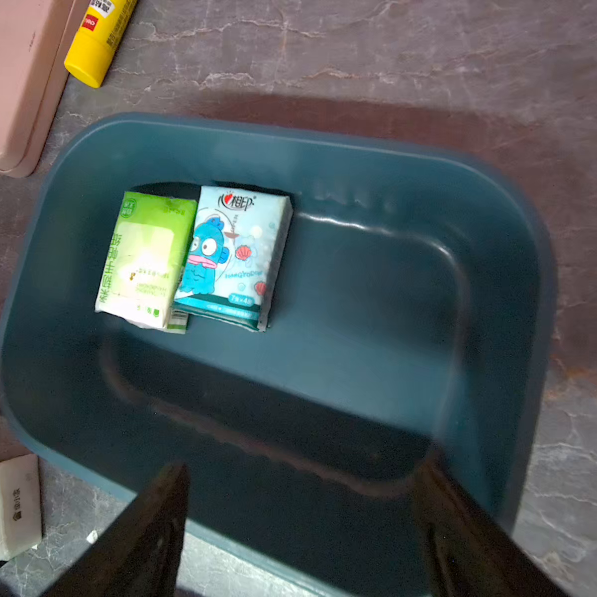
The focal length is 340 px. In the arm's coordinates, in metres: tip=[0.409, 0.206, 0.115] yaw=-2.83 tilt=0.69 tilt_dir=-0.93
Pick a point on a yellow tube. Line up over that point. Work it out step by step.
Yellow tube: at (98, 36)
Spot straight below the gripper: (343, 423)
Gap right in the image ≈ -0.174 m
Gap up in the image ≈ 0.253 m
Image right, in the arm's axes = (cos(yaw), sin(yaw)) = (cos(-2.83), sin(-2.83)) = (-0.952, -0.307)
Image up, in the arm's axes = (-sin(yaw), cos(yaw)) = (0.307, -0.952)
Move = gap right × image right + gap up × image up = -0.174 × (-0.952, -0.307) + 0.253 × (0.307, -0.952) = (0.243, -0.187) m
Target = tip + move = (0.409, 0.206) + (0.243, -0.187) = (0.652, 0.019) m
Distance to move = √(0.243² + (-0.187)²) = 0.307 m
Lined up before moving (within 0.02 m)? 0.307 ≥ 0.02, so no
